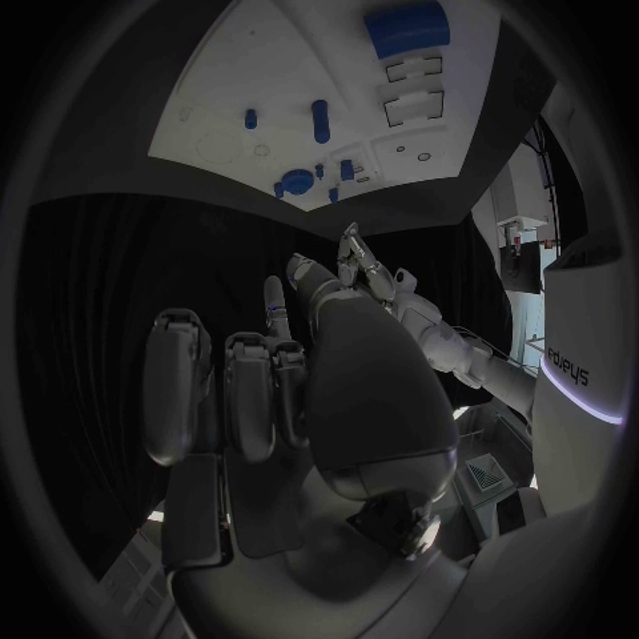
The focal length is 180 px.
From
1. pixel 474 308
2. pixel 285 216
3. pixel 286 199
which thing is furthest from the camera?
pixel 474 308

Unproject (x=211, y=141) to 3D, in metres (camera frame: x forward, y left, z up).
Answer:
(0.168, 0.137, 0.187)

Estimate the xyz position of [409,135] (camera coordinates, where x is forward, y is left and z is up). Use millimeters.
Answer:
(180, -133, 207)

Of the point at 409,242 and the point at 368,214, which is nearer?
the point at 368,214

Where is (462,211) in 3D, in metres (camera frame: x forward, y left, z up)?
(0.424, -0.481, 0.281)

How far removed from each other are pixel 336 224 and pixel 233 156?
0.443 m

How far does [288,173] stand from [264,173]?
1.69 inches

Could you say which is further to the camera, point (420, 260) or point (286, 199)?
point (420, 260)

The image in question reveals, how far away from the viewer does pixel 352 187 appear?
1.135ft

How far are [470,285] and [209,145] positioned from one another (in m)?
1.505

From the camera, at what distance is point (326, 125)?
5.58 inches

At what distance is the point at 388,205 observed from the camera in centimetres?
45.1

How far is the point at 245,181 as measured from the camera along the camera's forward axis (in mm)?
281

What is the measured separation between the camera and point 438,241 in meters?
0.995

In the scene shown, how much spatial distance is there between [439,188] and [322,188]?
0.287m

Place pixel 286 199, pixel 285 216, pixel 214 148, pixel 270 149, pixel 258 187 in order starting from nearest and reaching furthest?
pixel 214 148
pixel 270 149
pixel 258 187
pixel 286 199
pixel 285 216

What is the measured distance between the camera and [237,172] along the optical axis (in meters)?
0.248

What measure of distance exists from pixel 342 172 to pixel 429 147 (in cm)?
14.5

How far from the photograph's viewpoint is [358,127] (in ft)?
0.603

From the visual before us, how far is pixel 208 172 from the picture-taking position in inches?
9.01

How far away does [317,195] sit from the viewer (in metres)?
0.380

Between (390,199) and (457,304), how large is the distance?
40.29 inches

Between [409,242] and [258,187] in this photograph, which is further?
[409,242]
